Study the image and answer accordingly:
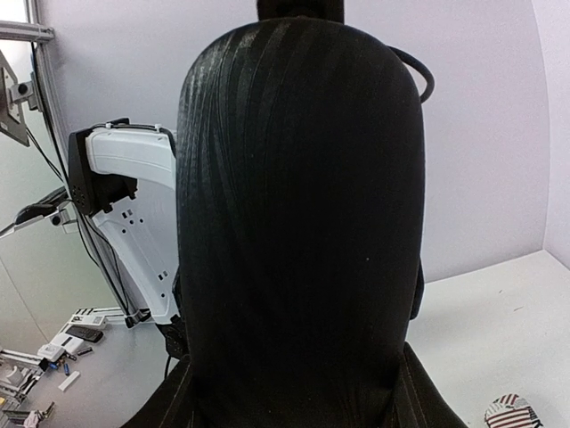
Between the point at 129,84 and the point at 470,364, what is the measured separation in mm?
784

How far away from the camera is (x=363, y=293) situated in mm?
69

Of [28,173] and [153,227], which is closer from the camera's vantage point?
[153,227]

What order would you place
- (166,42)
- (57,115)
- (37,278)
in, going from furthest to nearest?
(37,278), (57,115), (166,42)

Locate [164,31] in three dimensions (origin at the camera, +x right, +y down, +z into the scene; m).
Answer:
(-0.213, -0.341, 0.474)

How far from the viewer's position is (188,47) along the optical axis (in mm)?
485

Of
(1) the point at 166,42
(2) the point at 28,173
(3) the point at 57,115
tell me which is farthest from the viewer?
(2) the point at 28,173

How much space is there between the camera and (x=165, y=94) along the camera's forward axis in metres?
0.520

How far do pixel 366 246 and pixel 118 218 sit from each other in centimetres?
40.6

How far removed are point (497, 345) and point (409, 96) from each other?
1.720 ft

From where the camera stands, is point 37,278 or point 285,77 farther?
point 37,278

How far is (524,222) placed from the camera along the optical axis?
1.846 ft

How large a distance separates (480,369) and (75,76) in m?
0.932

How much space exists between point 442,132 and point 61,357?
100.5cm

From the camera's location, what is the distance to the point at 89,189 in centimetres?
35.6

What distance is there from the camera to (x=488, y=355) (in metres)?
0.381

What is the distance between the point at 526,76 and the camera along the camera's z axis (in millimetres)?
449

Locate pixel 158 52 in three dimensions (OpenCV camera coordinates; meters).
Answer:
(-0.224, -0.304, 0.489)

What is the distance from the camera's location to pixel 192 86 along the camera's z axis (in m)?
0.069

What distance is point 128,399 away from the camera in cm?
45.8

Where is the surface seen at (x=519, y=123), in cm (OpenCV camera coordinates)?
(50.7, -19.2, 48.7)

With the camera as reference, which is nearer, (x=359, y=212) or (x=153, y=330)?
(x=359, y=212)

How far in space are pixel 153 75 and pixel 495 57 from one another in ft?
2.200
